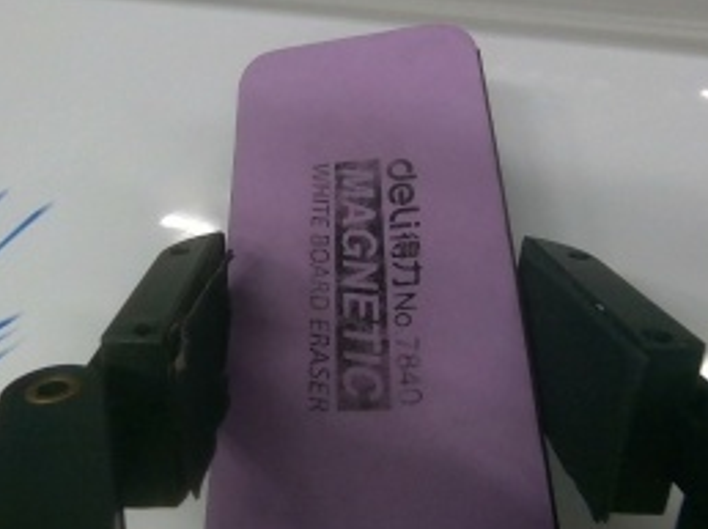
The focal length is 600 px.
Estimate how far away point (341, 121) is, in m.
0.102
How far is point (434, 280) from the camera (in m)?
0.086
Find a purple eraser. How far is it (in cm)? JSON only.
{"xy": [380, 478], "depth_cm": 7.8}
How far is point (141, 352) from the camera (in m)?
0.068
